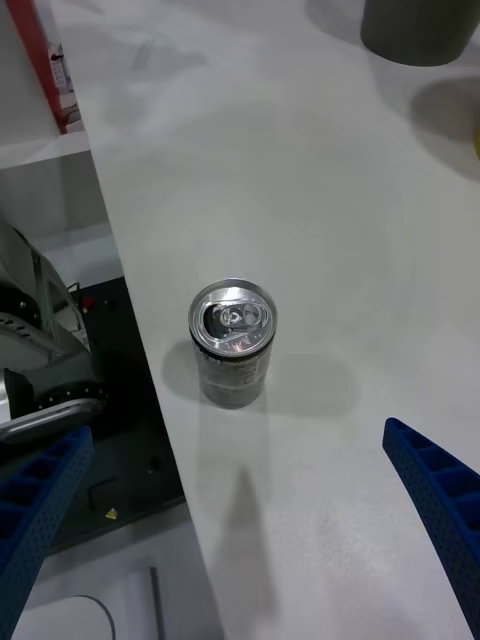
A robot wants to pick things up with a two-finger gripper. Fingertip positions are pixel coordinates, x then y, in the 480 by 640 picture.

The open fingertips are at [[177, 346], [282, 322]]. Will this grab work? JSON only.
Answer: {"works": true}

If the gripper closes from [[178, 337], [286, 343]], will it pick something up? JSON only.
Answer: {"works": true}

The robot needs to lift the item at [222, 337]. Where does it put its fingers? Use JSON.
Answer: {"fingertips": [[174, 337], [289, 341]]}

